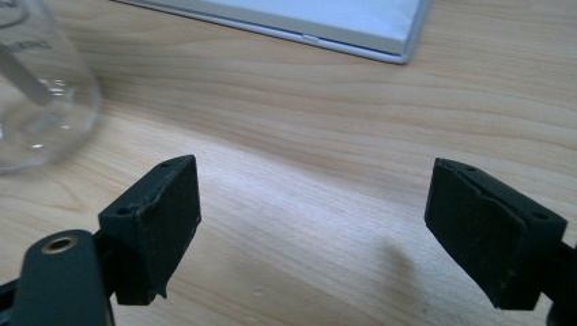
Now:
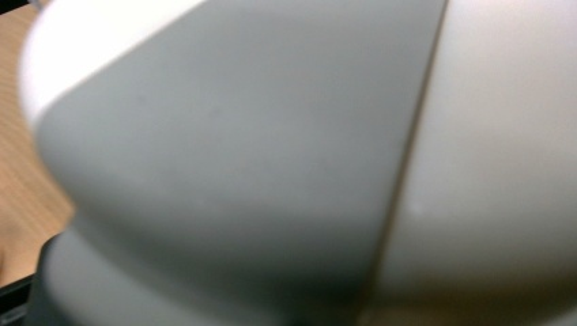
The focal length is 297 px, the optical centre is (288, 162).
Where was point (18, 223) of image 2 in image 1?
out of view
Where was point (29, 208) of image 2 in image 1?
out of view
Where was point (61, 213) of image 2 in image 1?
out of view
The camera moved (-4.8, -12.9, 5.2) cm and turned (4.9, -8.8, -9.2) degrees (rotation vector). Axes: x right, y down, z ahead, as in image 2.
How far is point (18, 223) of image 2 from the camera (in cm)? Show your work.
In image 1: out of view, so can't triangulate
Estimated depth ≈ 18.9 cm
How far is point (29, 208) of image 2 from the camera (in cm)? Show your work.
In image 1: out of view, so can't triangulate
Estimated depth ≈ 19.6 cm
